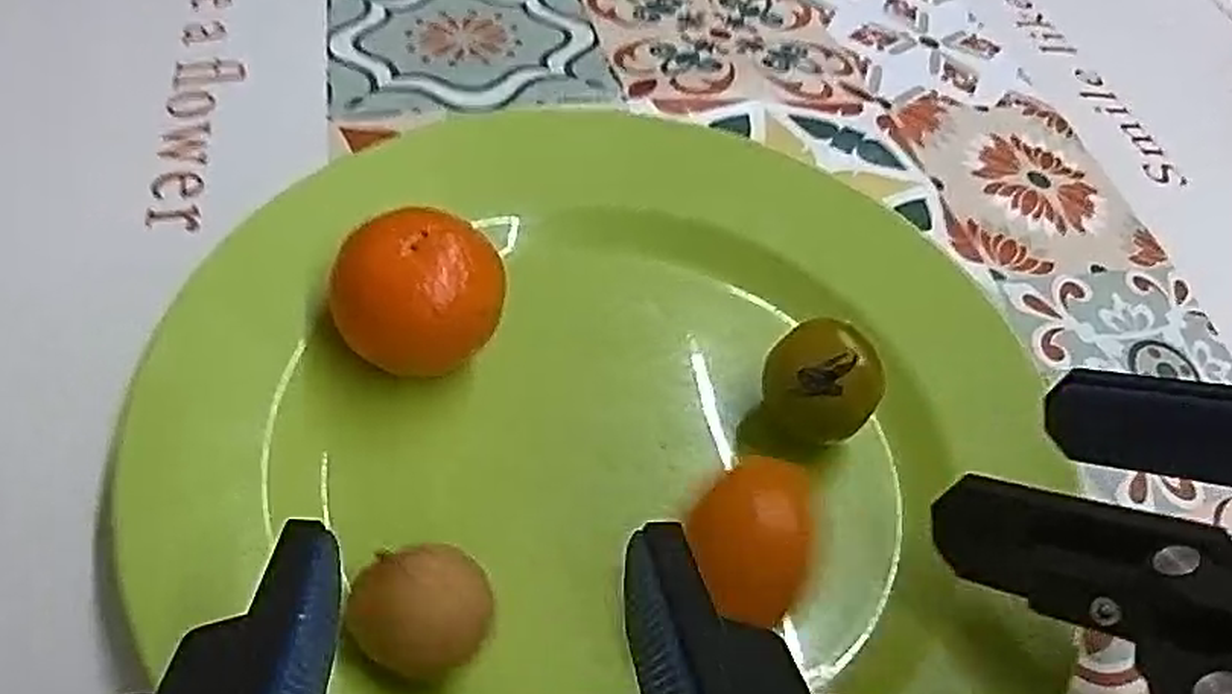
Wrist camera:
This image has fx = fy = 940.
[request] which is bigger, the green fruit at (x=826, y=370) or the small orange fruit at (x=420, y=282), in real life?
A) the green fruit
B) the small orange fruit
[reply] B) the small orange fruit
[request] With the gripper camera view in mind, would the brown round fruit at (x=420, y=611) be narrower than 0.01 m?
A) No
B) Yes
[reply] A) No
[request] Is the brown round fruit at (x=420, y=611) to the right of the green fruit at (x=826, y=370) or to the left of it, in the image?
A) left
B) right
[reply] A) left
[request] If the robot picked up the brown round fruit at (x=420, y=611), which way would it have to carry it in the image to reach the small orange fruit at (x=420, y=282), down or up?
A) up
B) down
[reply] A) up
